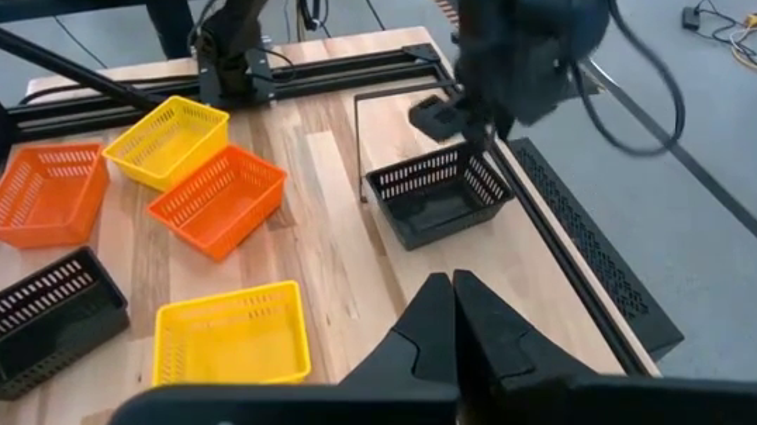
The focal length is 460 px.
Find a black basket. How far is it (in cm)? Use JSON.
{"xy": [435, 190], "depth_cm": 64.2}
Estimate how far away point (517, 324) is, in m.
0.077
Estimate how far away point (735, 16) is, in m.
2.897
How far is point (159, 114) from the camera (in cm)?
72.1
